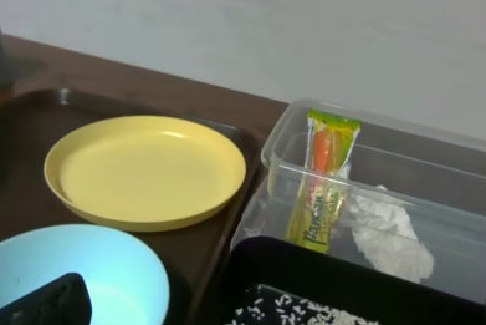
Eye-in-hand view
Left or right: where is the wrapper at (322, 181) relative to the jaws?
Right.
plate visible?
Yep.
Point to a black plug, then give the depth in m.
I can't spot any black plug.
